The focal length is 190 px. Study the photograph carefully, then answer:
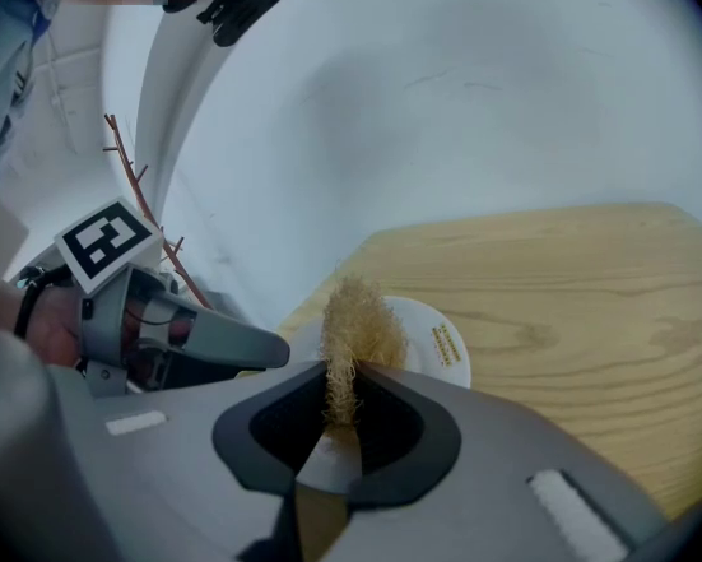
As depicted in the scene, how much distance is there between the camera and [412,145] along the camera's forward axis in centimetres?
26.0

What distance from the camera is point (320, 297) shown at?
0.899ft

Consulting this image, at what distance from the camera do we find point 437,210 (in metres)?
0.308

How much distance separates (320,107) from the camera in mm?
274

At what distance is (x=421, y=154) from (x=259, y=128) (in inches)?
14.84

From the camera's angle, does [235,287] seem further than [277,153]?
Yes

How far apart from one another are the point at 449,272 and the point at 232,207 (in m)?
0.692

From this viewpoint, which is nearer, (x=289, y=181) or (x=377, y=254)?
(x=377, y=254)

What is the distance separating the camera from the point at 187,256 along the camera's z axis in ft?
4.169

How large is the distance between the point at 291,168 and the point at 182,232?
119.6 centimetres

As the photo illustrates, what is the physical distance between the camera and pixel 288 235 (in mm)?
529

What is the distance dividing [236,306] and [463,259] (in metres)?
1.441

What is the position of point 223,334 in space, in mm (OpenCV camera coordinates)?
(-82, 36, 109)

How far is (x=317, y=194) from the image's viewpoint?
400 mm

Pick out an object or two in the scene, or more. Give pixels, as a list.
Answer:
- plate (429, 340)
- scrubber (353, 333)

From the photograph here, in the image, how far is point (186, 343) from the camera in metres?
0.093

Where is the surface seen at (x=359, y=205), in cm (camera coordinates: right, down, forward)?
(1.9, -15.2, 37.2)

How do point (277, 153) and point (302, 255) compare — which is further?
point (302, 255)
